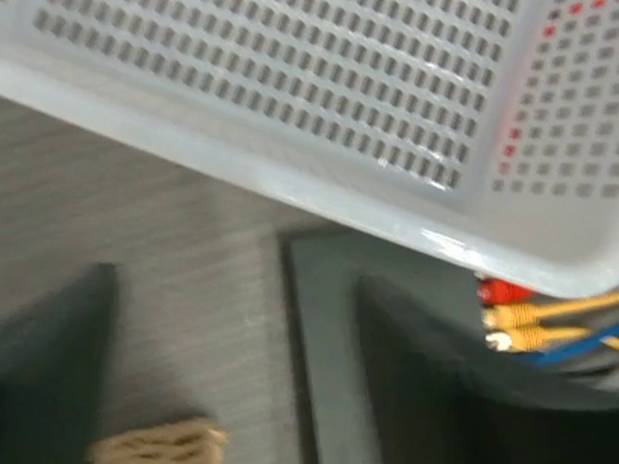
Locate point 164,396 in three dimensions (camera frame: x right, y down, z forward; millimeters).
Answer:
(-81, 92, 327)

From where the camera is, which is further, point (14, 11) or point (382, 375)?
point (14, 11)

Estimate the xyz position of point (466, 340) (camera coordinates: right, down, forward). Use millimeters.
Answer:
(25, 17, 99)

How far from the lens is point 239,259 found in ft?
1.10

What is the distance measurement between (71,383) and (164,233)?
0.23m

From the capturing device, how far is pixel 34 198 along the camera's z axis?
309 millimetres

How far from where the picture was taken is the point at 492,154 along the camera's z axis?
0.35m

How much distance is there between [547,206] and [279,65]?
0.16 metres

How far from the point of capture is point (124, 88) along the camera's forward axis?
0.30 m

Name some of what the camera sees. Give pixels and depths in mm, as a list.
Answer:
- plugs [513, 325]: 342 mm

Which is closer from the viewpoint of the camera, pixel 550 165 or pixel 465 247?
pixel 465 247

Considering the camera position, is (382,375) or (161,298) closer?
(382,375)

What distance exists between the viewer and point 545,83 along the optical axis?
0.33 m

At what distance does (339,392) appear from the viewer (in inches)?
12.44

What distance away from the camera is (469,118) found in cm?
35.6

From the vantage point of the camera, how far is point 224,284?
0.33 meters

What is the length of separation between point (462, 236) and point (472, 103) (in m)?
0.15

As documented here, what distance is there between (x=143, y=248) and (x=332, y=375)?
0.12 metres
